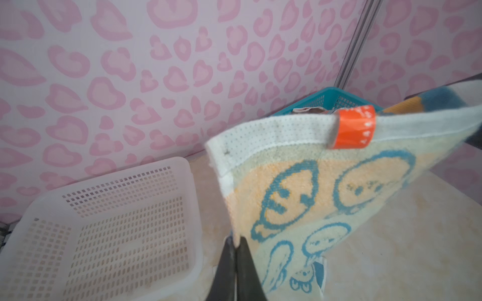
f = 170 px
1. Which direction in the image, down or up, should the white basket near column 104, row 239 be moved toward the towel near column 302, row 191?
up
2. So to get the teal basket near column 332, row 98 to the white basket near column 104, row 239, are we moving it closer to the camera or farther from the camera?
closer
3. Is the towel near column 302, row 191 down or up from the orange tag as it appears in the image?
down
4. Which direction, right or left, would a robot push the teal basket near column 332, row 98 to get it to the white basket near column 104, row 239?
left
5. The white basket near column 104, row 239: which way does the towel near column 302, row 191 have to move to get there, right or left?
left
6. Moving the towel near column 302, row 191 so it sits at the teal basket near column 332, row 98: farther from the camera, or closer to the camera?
farther
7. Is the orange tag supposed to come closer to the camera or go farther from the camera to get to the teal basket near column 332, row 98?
farther
